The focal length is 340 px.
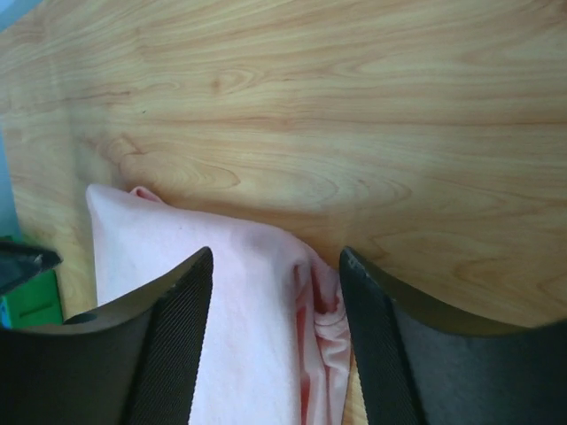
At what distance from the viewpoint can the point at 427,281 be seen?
4.99 inches

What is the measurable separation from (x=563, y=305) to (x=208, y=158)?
0.17 meters

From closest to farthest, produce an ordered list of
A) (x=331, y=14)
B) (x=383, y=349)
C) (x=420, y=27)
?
(x=383, y=349), (x=420, y=27), (x=331, y=14)

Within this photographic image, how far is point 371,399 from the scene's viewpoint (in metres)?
0.10

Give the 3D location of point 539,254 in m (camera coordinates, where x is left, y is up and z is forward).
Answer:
(-0.079, -0.013, 0.102)

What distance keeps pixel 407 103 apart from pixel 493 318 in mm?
79

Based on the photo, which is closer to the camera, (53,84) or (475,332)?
(475,332)

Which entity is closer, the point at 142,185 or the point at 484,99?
the point at 484,99

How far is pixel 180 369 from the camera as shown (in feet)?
0.34

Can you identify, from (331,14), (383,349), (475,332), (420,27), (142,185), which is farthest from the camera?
(142,185)

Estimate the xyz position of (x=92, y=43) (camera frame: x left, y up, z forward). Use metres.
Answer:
(0.154, 0.138, 0.280)

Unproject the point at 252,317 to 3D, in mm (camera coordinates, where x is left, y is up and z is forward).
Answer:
(13, -50, 161)

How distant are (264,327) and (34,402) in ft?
0.38

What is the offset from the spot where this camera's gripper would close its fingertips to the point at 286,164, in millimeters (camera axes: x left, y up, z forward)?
(-4, 42, 14)

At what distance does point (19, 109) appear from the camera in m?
0.47

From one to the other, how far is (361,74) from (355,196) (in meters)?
0.05

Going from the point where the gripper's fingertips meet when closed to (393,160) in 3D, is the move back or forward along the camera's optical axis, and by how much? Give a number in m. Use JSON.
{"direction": "back", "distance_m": 0.021}

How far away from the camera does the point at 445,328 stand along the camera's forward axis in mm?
68

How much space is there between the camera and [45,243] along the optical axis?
492mm

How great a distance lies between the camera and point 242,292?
0.16m

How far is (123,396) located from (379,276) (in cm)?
7.7

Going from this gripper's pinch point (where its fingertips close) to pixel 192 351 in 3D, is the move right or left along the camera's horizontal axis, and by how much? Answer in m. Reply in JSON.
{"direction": "left", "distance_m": 0.028}

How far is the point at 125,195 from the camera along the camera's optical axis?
0.25 meters

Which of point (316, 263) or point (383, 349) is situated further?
point (316, 263)

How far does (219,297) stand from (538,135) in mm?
152

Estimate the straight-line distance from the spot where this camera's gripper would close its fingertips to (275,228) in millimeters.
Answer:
14

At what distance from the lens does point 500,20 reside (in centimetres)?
9.9
